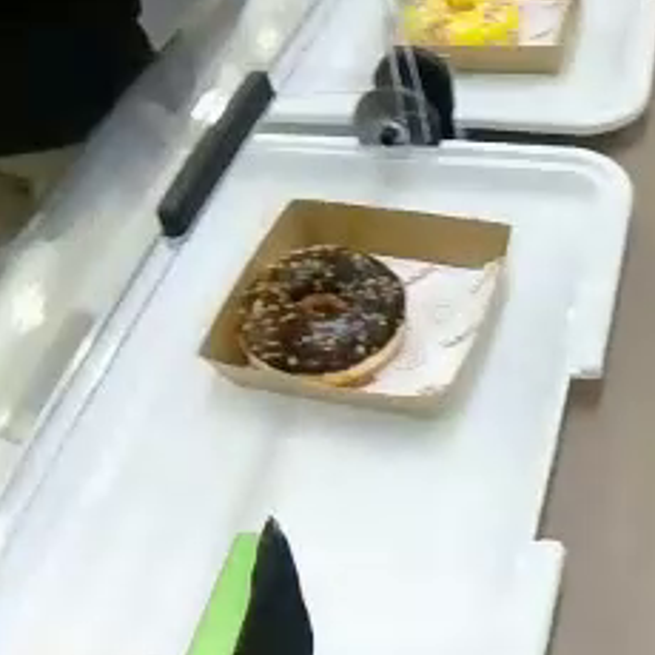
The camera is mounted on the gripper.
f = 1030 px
What's nearer the camera in this picture, the yellow donut seen at (462,12) or the chocolate donut seen at (320,311)?
1) the yellow donut
2) the chocolate donut
2)
What's the grasp width for the chocolate donut seen at (320,311)?
1) 1.4 in
2) 6.0 in
3) 3.7 in
4) 2.2 in
3)
